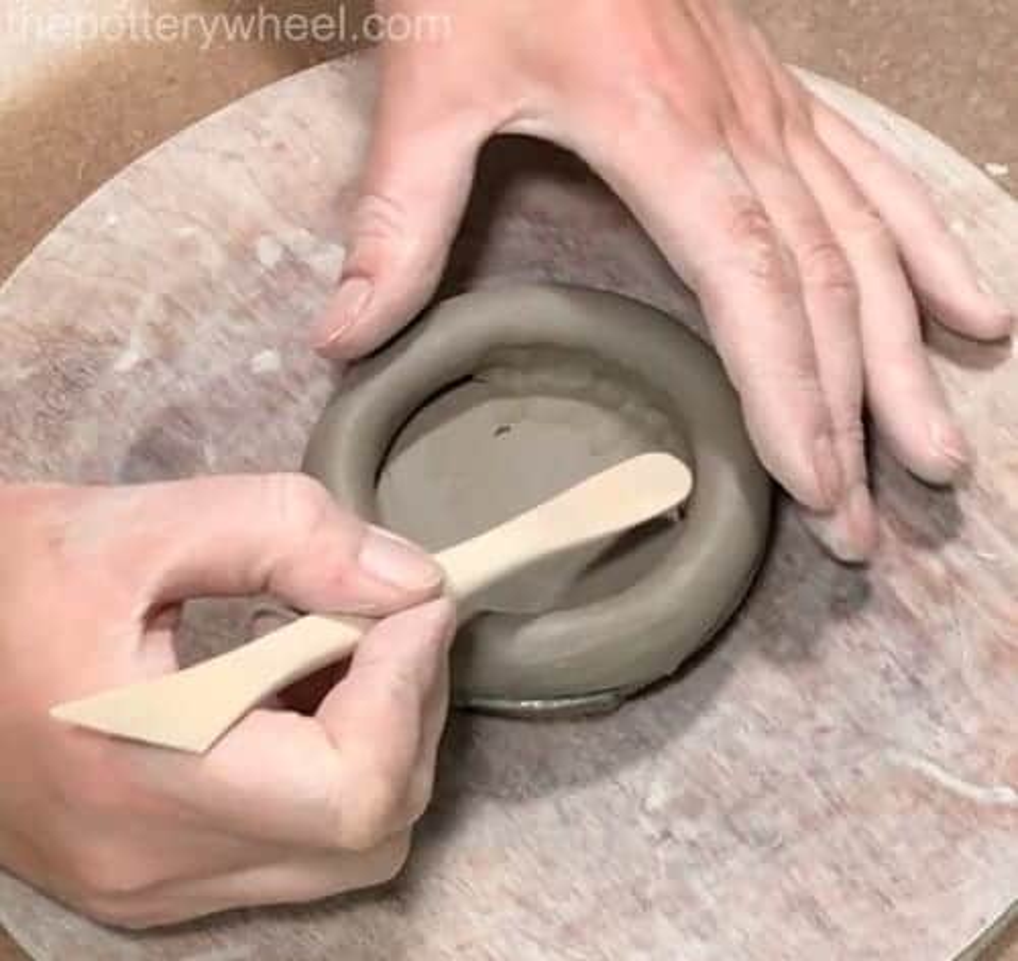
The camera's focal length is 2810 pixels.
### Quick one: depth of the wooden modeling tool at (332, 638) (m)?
approximately 0.604 m

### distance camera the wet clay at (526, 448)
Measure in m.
approximately 0.699 m

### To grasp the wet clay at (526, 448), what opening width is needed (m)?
approximately 0.105 m

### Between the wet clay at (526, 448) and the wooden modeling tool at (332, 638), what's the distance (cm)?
approximately 11.2 cm

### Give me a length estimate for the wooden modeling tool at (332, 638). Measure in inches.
approximately 5.7 in

